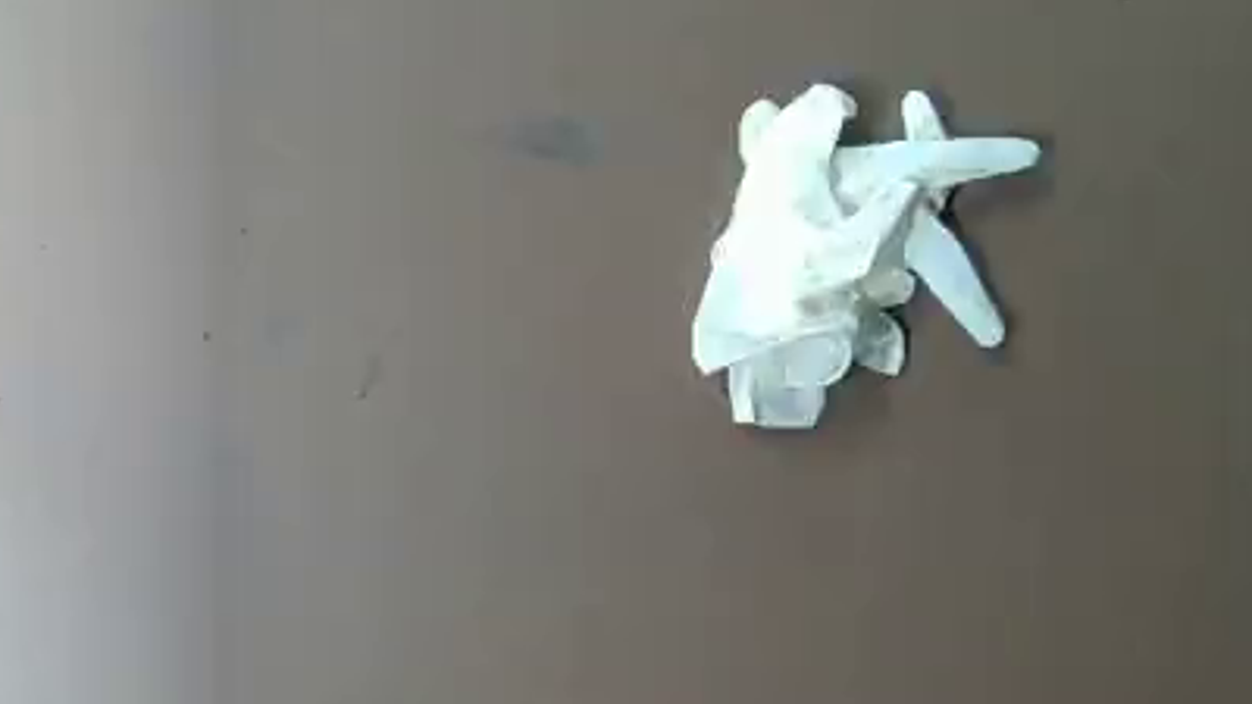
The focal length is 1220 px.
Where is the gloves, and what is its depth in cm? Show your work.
Position in the image: (831, 261)
Opposite edges: (718, 236), (988, 288)
Apparent size = √((988 − 718)² + (288 − 236)²) = 275 px
Actual size ≈ 13.1 cm
Distance from the camera = focal length × actual size ÷ apparent size = 1220 × 13.1 ÷ 275 = 58.1 cm
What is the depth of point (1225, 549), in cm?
59.0
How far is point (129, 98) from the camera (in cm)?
60.3
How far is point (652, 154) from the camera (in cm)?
59.0
